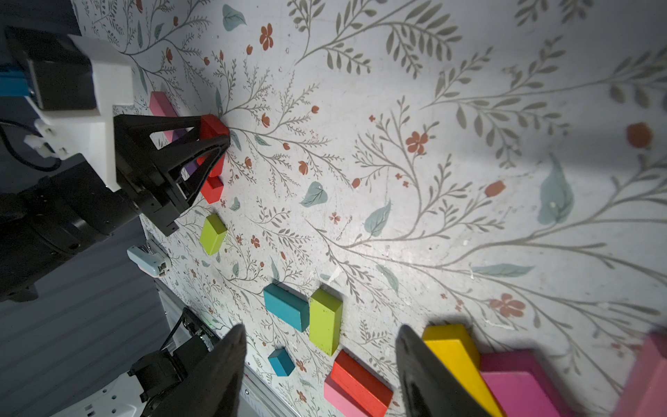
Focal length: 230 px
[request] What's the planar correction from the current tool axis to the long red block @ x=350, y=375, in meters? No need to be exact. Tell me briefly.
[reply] The gripper should go 0.03 meters right and 0.16 meters down.
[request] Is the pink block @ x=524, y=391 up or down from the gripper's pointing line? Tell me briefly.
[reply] It's down in the gripper's frame.
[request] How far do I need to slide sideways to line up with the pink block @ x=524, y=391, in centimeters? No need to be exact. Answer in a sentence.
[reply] The horizontal offset in the image from the tool tip to the pink block @ x=524, y=391 is 12 centimeters right.
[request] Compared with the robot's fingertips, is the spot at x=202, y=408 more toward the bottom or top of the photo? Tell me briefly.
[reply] The spot at x=202, y=408 is closer to the bottom edge than the robot's fingertips.
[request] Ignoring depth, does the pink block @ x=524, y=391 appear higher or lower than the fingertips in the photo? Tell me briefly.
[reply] The pink block @ x=524, y=391 is lower in the photo.
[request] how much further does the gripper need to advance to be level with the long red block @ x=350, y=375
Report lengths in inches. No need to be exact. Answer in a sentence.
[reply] The fingertips would draw level with the long red block @ x=350, y=375 after a forward move of 3 inches.
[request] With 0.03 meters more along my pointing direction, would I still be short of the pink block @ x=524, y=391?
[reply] No
